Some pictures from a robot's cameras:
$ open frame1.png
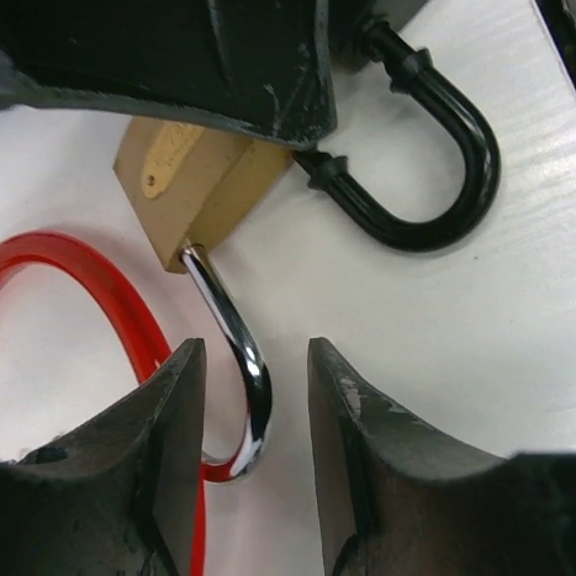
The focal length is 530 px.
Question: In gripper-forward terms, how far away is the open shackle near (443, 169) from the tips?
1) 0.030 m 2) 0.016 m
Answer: 1) 0.030 m

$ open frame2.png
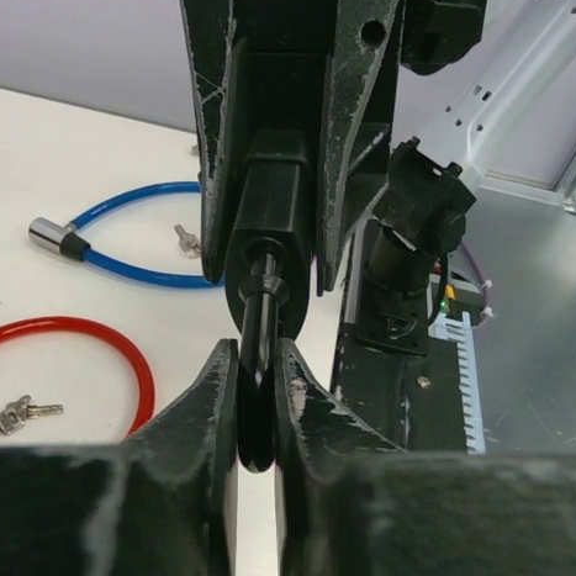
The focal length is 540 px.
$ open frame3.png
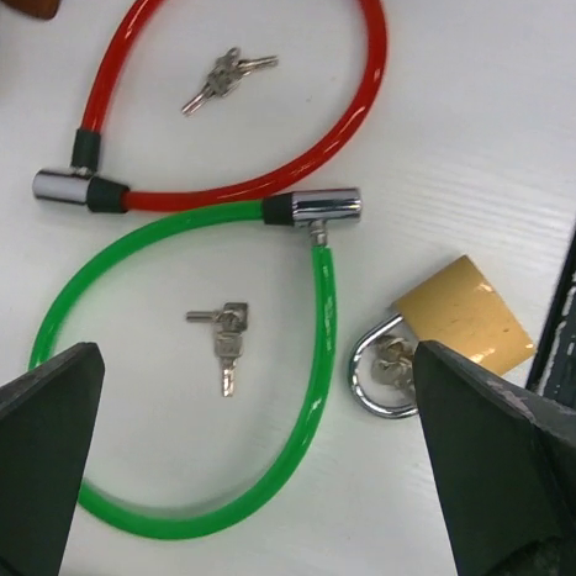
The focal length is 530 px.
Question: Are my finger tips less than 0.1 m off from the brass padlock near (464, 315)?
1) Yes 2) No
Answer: 2) No

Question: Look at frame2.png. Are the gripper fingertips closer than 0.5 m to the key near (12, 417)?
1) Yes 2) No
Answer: 1) Yes

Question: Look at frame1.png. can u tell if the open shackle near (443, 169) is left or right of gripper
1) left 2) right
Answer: 2) right

